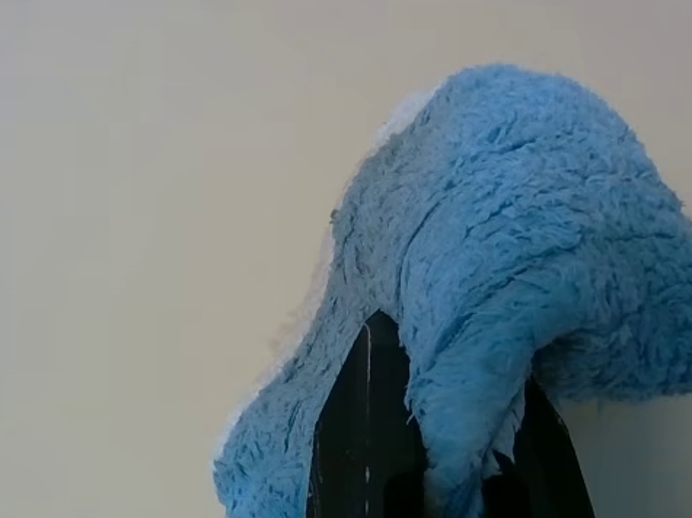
Query: More than 200 mm between the camera and pixel 552,111? True or false?
Result: False
Query: What's the distance from my viewpoint to pixel 455,336 in mm?
Result: Approximately 89 mm
Query: Along the viewing direction, how far away is pixel 458,467 in mm?
Result: Approximately 84 mm
